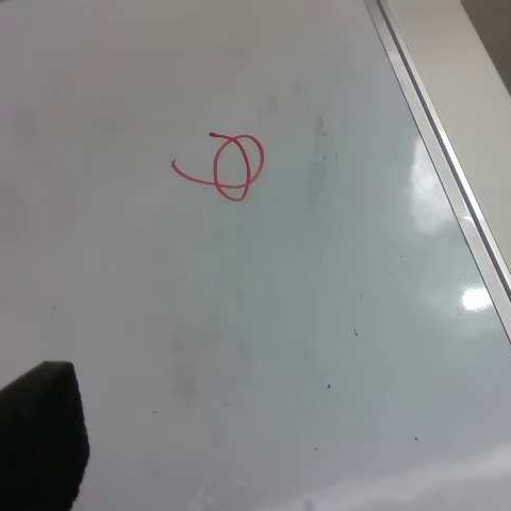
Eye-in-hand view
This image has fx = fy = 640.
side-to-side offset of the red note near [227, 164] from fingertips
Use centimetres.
8.5 centimetres to the left
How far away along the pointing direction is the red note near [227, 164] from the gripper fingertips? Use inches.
14.7 inches
